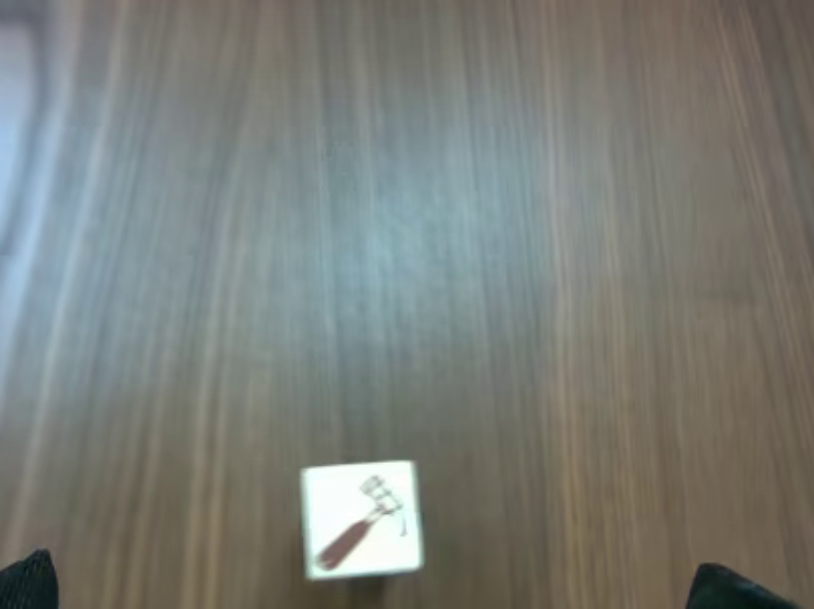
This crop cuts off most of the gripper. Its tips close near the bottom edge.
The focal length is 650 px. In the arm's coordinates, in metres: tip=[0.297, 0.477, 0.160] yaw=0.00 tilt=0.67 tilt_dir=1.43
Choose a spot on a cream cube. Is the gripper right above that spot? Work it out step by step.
Cream cube: pixel (362, 527)
Going straight down, the gripper lands at: (337, 558)
Offset right in the image ≈ 0.007 m
Offset up in the image ≈ 0.008 m
Image right, in the arm's axes = (cos(yaw), sin(yaw)) = (cos(0.00), sin(0.00)) = (1.000, 0.000)
Image up, in the arm's axes = (-sin(yaw), cos(yaw)) = (0.000, 1.000)
Move = offset right * image right + offset up * image up = 0.007 * (1.000, 0.000) + 0.008 * (0.000, 1.000) = (0.007, 0.008) m
New position = tip + move = (0.297, 0.477) + (0.007, 0.008) = (0.304, 0.485) m
Distance to move = sqrt(0.007^2 + 0.008^2) = 0.011 m
Lined up (within 0.02 m)? 0.011 < 0.02, so yes
